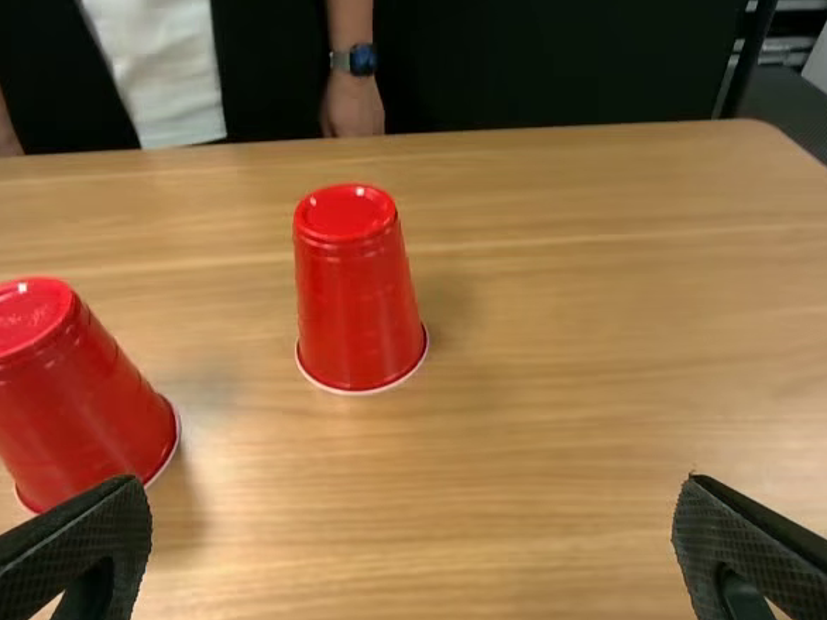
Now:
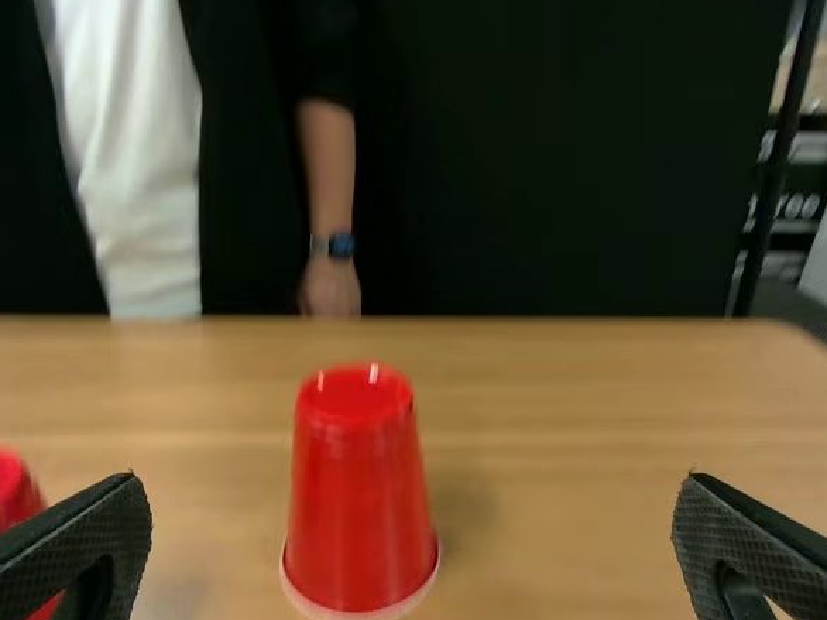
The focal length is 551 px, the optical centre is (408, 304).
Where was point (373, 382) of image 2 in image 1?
[360, 201]
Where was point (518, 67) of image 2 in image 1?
out of view
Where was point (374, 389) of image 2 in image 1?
[361, 207]
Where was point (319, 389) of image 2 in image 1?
[313, 211]
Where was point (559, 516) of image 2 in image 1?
[529, 307]
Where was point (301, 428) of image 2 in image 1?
[300, 246]
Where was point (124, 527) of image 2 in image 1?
on the gripper
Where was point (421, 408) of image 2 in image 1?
[407, 221]
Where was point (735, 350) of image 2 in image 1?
[709, 151]
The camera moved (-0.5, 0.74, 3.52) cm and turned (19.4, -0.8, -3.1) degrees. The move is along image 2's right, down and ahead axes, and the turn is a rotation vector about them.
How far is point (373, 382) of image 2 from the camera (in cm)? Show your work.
In image 1: (360, 201)
Lens distortion: small
Corrected for the turn = (360, 201) rotated by (-19.4, 0.8, 3.1) degrees = (369, 387)
Parallax in y = 387 − 382 = 5 px, too small to triangulate
Depth ≈ 30.3 cm
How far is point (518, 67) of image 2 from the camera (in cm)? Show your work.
In image 1: out of view, so can't triangulate
Depth ≈ 72.2 cm
